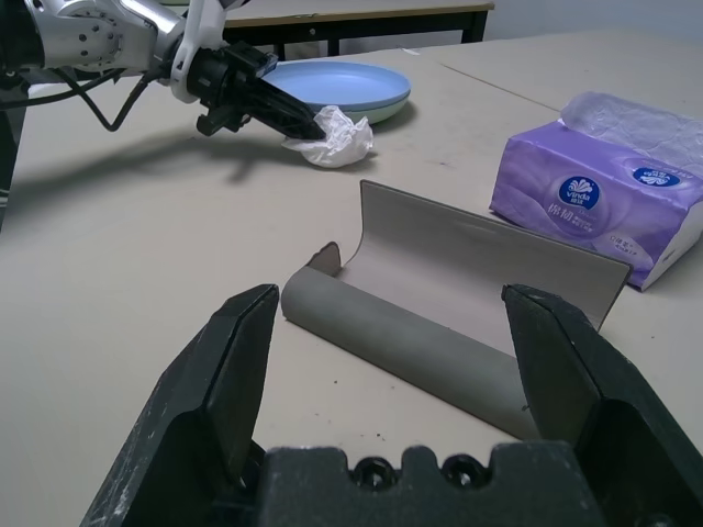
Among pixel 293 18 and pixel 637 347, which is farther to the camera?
pixel 293 18

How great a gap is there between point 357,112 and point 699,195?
305 millimetres

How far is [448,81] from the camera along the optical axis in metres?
0.65

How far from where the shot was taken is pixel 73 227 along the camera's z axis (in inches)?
12.63

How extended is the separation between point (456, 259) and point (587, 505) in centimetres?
21.2

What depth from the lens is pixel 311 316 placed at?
0.764ft

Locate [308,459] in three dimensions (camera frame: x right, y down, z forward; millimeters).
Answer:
(-5, 28, 62)

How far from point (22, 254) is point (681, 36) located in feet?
4.41

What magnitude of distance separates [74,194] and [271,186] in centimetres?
16.4

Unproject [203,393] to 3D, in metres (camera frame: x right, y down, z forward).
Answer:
(-0.026, 0.024, 0.079)

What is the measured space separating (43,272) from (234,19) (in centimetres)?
99.9

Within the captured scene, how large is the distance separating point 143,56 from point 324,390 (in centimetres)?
31.9

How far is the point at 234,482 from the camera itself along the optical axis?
0.09 m

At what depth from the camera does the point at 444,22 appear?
1345mm

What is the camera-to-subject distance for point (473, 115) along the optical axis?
53.5 centimetres

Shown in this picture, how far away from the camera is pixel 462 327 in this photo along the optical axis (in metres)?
0.25

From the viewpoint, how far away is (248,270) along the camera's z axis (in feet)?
0.93

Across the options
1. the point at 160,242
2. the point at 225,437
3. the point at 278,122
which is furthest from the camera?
the point at 278,122

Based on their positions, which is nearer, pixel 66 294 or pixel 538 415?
pixel 538 415

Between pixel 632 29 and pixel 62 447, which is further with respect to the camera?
pixel 632 29

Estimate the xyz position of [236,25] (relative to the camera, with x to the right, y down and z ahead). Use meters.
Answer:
(-0.270, -0.594, 1.072)

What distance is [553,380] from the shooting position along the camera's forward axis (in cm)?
9.3

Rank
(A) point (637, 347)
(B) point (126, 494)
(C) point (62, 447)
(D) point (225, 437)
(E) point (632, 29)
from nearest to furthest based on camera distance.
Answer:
(B) point (126, 494) → (D) point (225, 437) → (C) point (62, 447) → (A) point (637, 347) → (E) point (632, 29)
